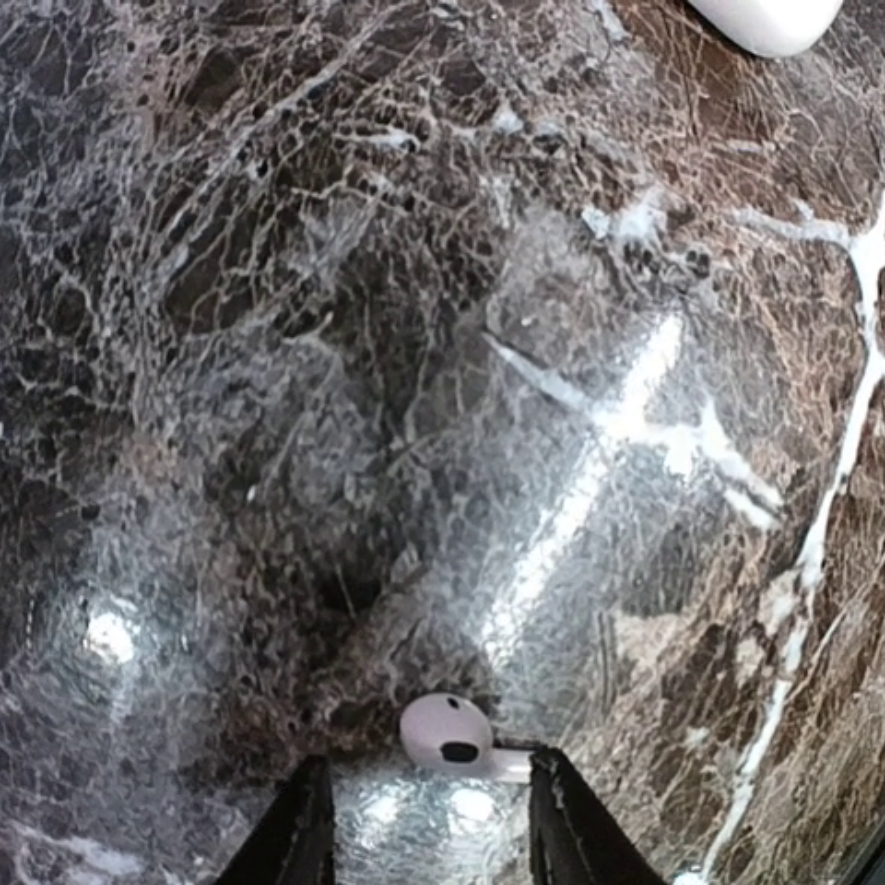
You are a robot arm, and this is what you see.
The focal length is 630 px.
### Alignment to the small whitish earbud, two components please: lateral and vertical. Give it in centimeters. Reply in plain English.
0.2 cm to the right and 0.4 cm up in the end effector's frame.

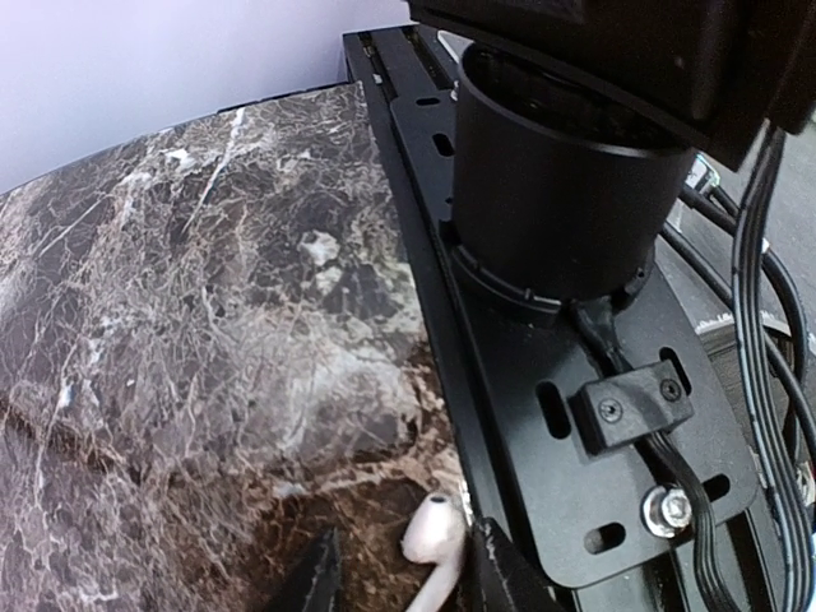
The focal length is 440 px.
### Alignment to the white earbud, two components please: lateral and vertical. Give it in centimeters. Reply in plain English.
0.6 cm to the right and 0.1 cm up in the end effector's frame.

